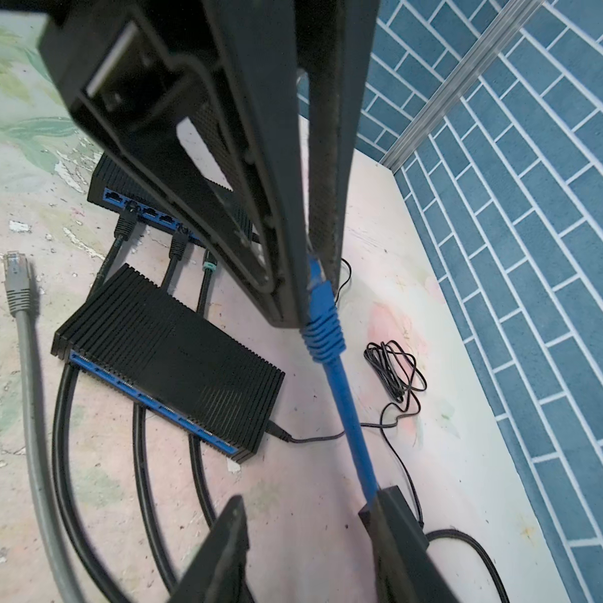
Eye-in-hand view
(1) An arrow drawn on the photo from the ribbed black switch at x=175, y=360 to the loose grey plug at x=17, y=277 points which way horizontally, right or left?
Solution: left
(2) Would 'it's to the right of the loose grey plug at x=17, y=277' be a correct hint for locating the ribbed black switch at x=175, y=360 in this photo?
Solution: yes
